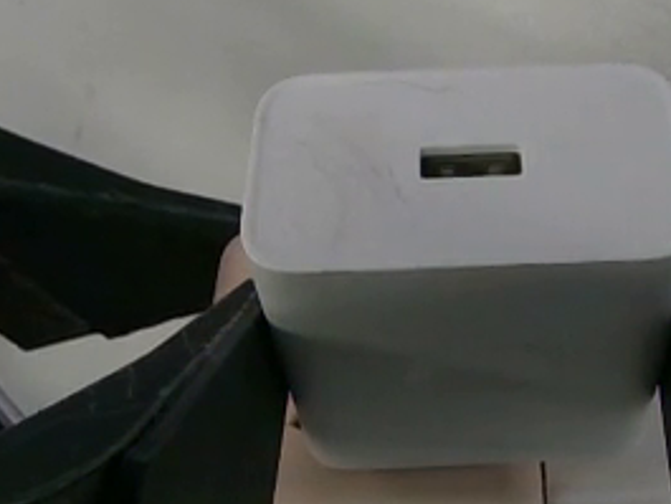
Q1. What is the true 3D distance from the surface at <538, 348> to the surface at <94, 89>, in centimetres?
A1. ~31.0 cm

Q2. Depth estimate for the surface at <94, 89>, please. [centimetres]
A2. Depth: 40.0 cm.

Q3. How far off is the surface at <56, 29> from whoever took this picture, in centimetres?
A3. The depth is 41.4 cm.

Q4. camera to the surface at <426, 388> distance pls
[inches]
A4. It's roughly 5.3 in from the lens.

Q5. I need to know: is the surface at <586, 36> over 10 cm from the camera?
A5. Yes.

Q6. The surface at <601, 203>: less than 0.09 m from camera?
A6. No.

